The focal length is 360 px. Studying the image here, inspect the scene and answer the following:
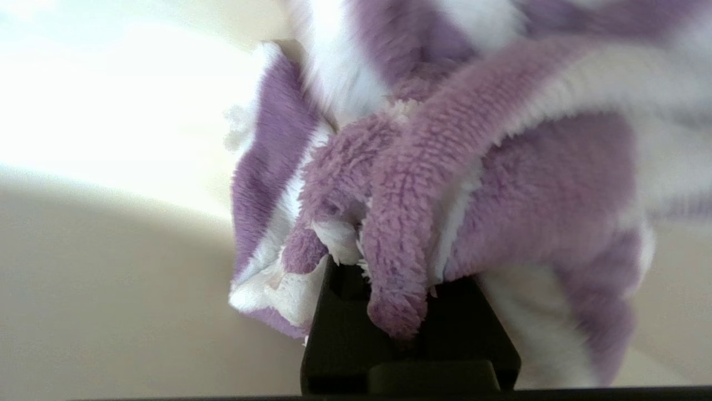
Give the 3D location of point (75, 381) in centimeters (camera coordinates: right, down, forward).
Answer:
(-11.1, 6.8, 14.0)

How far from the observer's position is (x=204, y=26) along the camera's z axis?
13.8cm

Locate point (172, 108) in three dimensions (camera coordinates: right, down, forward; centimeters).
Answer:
(-8.1, -4.3, 15.5)

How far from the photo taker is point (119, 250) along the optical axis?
0.580ft

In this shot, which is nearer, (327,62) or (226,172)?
(327,62)

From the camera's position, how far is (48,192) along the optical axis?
7.18 inches

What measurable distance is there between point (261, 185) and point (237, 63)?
0.050 m

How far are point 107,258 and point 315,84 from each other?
133mm

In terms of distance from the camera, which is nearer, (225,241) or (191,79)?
(191,79)

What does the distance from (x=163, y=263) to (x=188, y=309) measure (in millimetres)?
28

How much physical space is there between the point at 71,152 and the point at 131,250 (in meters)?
0.057

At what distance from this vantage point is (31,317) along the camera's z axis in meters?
0.149

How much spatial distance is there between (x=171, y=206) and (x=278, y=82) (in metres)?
0.088

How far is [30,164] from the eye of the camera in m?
0.185

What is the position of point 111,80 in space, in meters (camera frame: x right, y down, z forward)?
(-0.107, -0.055, 0.154)

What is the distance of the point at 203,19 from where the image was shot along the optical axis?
0.449 feet

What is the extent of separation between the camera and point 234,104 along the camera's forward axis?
0.494ft

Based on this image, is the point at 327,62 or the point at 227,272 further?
the point at 227,272

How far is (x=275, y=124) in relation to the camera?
14.4cm

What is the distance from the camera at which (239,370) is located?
0.526 feet

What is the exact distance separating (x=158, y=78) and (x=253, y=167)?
0.055m
